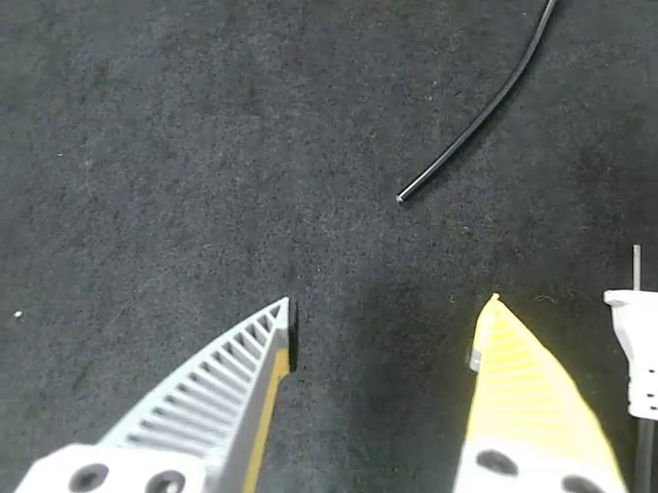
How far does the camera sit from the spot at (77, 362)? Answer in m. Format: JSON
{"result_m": 0.169}

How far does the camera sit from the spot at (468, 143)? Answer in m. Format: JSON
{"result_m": 0.168}

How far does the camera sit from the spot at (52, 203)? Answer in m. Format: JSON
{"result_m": 0.182}

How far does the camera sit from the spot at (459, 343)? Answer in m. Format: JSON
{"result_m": 0.155}

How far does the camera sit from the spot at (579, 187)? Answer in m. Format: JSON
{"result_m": 0.161}

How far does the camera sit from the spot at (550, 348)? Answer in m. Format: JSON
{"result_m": 0.152}

